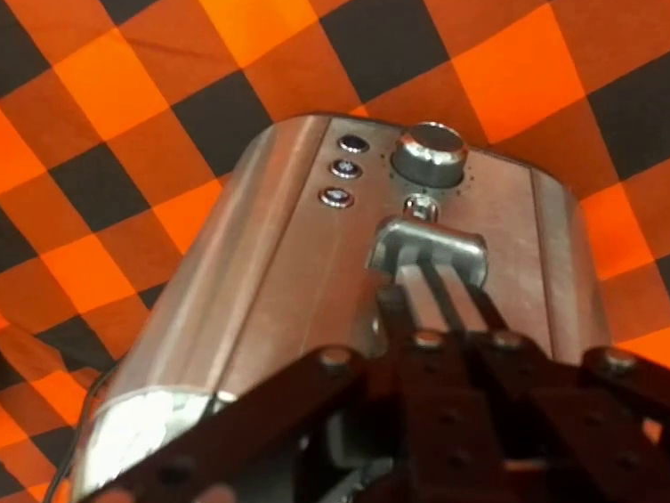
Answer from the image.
Prompt: Find the true width of the round dial at (429,156). Report lengths in centimetres.
Response: The round dial at (429,156) has a width of 2.5 centimeters.

Prompt: What distance separates the round dial at (429,156) from the camera? Report lengths in centimetres.
Response: In this image, the depth of the round dial at (429,156) is roughly 22.8 centimeters.

Prompt: Give me the range from the camera to the brushed-metal toaster at (278,274). Report lengths in centimetres.
Response: The camera sees the brushed-metal toaster at (278,274) at a depth of 19.1 centimeters.

